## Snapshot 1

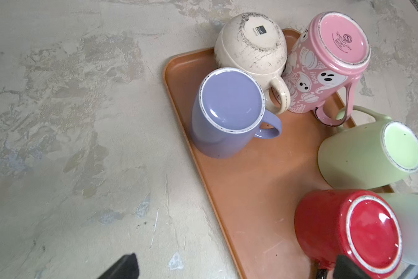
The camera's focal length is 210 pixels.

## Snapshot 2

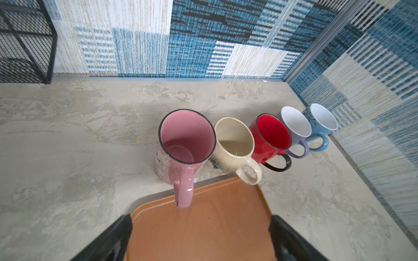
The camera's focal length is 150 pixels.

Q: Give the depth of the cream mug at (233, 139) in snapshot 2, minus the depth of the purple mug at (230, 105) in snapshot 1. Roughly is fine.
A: 101mm
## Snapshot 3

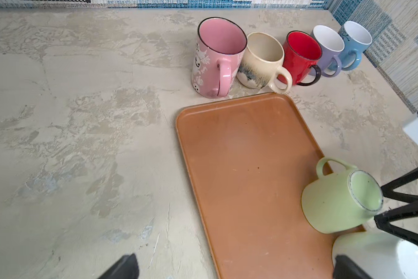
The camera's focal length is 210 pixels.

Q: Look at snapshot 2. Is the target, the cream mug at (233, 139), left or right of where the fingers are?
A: right
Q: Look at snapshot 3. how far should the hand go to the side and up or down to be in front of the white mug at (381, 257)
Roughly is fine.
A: right by 192mm, then down by 174mm
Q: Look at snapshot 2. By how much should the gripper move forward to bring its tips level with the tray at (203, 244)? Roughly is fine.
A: 74mm
